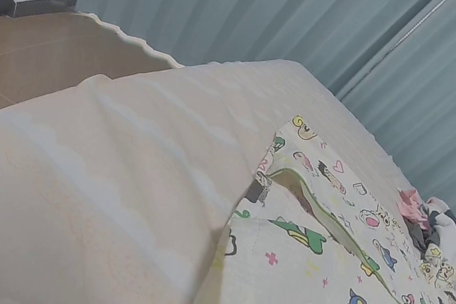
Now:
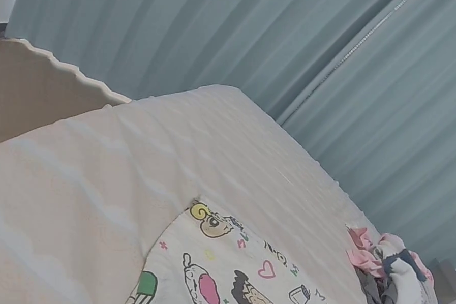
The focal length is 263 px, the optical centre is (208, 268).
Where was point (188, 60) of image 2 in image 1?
[251, 37]
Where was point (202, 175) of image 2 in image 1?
[287, 117]
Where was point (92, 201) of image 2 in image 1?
[229, 110]
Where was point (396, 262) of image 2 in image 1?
[440, 215]
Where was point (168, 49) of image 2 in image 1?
[232, 26]
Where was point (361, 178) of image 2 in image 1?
[413, 156]
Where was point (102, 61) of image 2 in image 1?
[169, 36]
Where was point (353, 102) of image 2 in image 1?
[407, 83]
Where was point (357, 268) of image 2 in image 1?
[405, 218]
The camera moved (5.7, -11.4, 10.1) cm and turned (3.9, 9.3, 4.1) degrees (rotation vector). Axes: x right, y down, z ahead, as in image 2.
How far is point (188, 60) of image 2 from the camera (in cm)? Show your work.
Same point in image 1: (251, 37)
Lens distortion: too large to triangulate
Depth ≈ 107.9 cm
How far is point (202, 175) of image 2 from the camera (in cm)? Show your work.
Same point in image 1: (287, 117)
Lens distortion: too large to triangulate
Depth ≈ 33.3 cm
